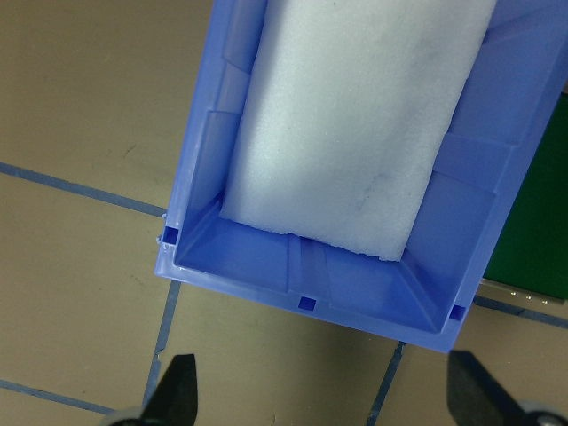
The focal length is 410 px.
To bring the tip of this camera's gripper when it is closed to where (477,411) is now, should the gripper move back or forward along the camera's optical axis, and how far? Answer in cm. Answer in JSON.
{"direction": "back", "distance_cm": 3.9}

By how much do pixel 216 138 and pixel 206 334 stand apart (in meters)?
0.22

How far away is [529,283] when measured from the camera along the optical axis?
0.32 metres

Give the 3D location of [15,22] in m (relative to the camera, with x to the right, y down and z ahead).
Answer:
(-0.230, -0.163, 0.347)

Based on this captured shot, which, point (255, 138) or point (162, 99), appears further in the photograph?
point (162, 99)

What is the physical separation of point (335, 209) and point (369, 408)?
23.0 centimetres

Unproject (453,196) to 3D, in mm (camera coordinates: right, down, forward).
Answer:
(119, -13, 295)

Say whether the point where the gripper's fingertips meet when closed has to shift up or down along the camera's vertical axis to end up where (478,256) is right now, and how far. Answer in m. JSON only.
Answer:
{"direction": "up", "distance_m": 0.032}

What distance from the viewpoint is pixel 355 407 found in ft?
1.42

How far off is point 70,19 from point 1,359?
0.34 meters

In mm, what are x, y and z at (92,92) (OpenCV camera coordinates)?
(-169, -107, 360)

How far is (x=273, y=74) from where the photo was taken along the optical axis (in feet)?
1.06

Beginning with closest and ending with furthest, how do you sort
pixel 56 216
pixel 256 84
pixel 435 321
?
pixel 435 321 → pixel 256 84 → pixel 56 216

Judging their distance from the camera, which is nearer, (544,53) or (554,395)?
(544,53)

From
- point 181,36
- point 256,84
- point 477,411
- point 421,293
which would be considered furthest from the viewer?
point 181,36

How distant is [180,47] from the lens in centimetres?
35.0

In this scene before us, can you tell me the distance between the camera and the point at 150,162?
37.4 centimetres

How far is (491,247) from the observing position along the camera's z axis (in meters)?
0.25

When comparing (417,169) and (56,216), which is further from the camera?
(56,216)

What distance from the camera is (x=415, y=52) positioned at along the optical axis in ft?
1.05

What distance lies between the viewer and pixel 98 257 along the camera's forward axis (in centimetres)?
39.6

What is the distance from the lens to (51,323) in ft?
1.36

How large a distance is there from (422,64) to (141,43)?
0.23 meters

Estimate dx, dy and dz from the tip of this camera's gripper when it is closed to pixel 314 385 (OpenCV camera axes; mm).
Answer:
(17, 120, 267)

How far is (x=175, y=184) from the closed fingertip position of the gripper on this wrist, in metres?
0.14

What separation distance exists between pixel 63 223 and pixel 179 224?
0.20 metres

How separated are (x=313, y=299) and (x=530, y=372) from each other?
0.998ft
